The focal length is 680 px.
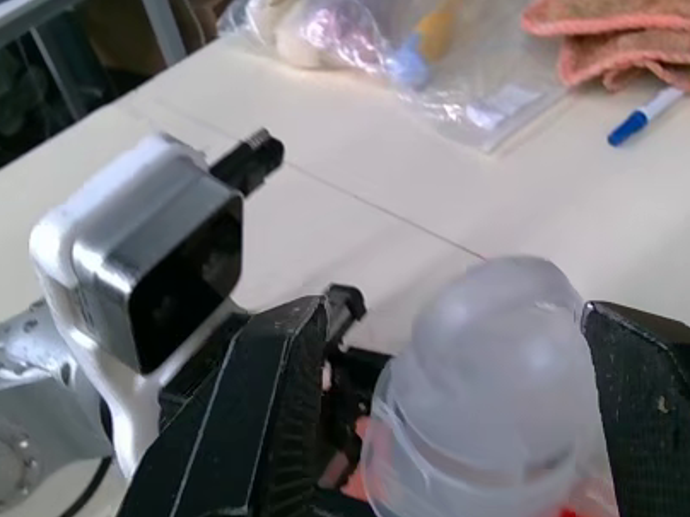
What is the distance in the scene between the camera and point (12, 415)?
0.221 metres

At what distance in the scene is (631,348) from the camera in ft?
0.270

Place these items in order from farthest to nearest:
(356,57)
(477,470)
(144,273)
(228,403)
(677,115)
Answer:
(356,57), (677,115), (144,273), (477,470), (228,403)

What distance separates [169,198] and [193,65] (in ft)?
2.120

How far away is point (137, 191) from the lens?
0.149m

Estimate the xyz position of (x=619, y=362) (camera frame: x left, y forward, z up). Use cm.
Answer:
(-3.5, 8.6, -1.3)

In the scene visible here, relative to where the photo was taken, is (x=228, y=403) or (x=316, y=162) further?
(x=316, y=162)

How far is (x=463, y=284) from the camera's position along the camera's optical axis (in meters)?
0.139

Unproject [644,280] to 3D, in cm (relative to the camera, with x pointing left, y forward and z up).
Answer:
(-17.2, 38.4, -1.3)

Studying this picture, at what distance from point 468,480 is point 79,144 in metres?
0.668

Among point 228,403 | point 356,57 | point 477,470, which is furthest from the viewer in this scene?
point 356,57

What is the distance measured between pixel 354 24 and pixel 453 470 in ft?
1.815

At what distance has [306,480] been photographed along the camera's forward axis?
0.074 meters

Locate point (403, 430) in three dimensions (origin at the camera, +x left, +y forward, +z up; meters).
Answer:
(-0.011, 0.122, -0.032)

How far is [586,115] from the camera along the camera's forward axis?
512mm

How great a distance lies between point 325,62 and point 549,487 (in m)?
0.580

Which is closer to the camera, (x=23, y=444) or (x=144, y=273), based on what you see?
(x=144, y=273)

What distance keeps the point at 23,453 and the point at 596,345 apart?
20.5 centimetres

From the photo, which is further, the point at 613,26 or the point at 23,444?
the point at 613,26

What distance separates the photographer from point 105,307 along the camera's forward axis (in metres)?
0.145

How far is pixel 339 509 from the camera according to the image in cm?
12.9

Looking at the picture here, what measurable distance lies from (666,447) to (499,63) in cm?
54.6

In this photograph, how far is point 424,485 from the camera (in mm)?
116
